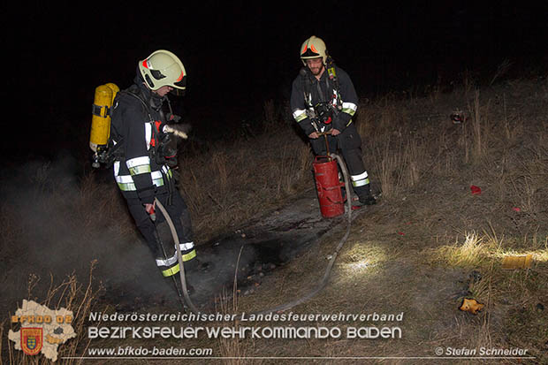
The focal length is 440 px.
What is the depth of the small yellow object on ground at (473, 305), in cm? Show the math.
Edge pixels: (461, 303), (483, 308)
Physical size ~ 16.6 cm
Apparent size = sqrt((483 - 461)**2 + (308 - 303)**2) = 23 px
Depth = focal length * physical size / apparent size = 440 * 16.6 / 23 = 317.6 cm
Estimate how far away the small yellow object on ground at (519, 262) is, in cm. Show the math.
Edge pixels: (501, 263), (532, 261)
Physical size ~ 25.4 cm
Apparent size = sqrt((532 - 501)**2 + (263 - 261)**2) = 31 px
Depth = focal length * physical size / apparent size = 440 * 25.4 / 31 = 360.5 cm
